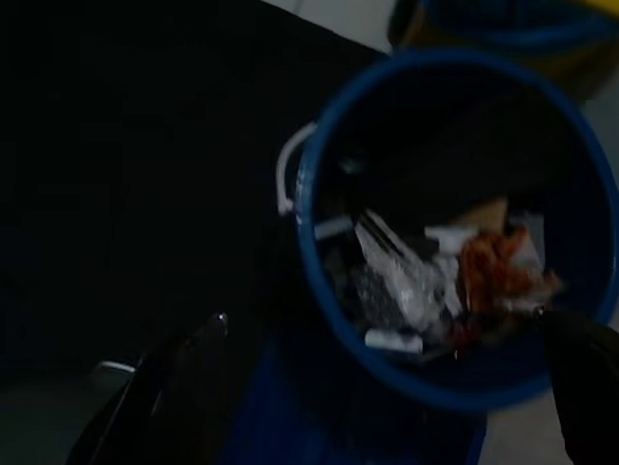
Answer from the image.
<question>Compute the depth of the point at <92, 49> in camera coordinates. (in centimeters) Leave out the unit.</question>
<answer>49.9</answer>
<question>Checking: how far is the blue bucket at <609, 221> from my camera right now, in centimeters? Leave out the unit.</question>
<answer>33.6</answer>
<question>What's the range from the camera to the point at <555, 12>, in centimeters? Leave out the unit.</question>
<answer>37.0</answer>
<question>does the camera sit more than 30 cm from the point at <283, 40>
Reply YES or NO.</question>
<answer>YES</answer>
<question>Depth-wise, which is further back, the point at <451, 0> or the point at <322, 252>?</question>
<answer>point at <451, 0></answer>
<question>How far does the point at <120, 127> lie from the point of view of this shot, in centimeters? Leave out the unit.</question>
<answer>49.0</answer>
